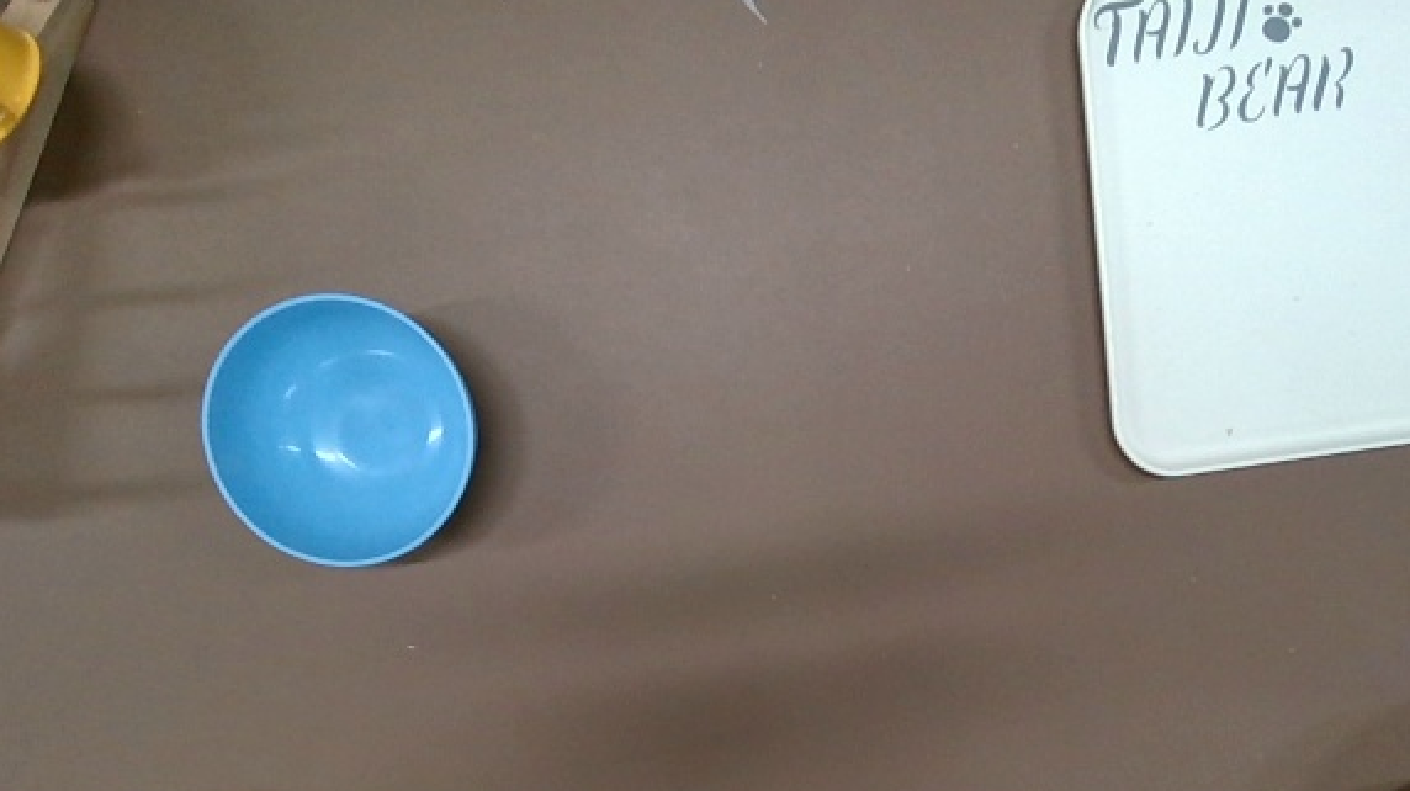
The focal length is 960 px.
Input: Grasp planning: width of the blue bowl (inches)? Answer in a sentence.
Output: I'd put it at 5.2 in.
